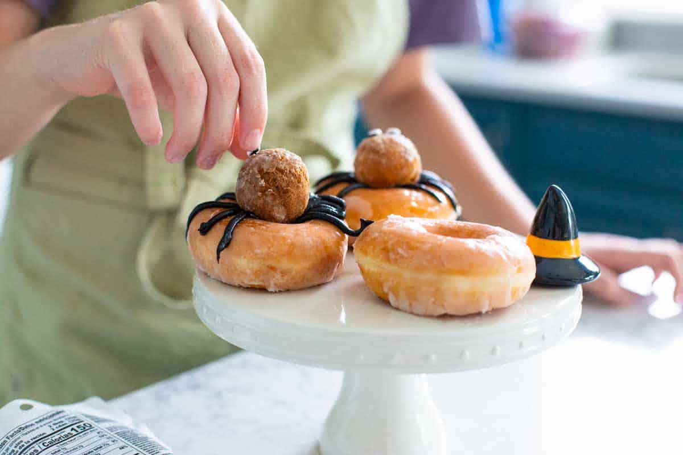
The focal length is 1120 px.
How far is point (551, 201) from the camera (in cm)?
60.9
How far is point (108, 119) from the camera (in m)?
0.785
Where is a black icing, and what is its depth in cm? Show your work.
Location: (238, 214)
Opposite edges: (188, 219), (371, 221)
Apparent size = sqrt((371 - 188)^2 + (221 - 219)^2) = 183 px
Physical size: about 9.9 cm
Depth = focal length * physical size / apparent size = 1120 * 9.9 / 183 = 60.6 cm
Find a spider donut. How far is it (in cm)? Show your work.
Location: (270, 228)
Opposite edges: (185, 233), (369, 222)
Apparent size = sqrt((369 - 185)^2 + (233 - 222)^2) = 184 px
Physical size: about 9.6 cm
Depth = focal length * physical size / apparent size = 1120 * 9.6 / 184 = 58.4 cm
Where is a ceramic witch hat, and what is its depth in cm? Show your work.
Location: (559, 243)
Opposite edges: (546, 190), (568, 285)
Apparent size = sqrt((568 - 546)^2 + (285 - 190)^2) = 98 px
Physical size: about 5.3 cm
Depth = focal length * physical size / apparent size = 1120 * 5.3 / 98 = 60.6 cm
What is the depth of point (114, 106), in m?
0.781
